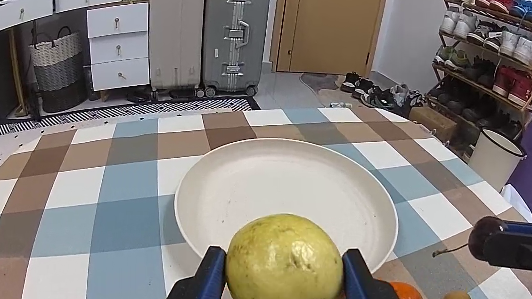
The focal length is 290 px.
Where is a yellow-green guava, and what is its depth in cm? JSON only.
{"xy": [285, 272], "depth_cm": 9.8}
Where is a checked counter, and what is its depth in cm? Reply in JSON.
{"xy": [70, 223], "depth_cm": 21.8}
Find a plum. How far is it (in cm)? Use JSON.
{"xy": [481, 237], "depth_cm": 13.4}
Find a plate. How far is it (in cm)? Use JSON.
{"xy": [287, 185], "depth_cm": 30.1}
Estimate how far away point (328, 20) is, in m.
2.04
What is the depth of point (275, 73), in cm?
218.6
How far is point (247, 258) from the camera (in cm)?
10.4
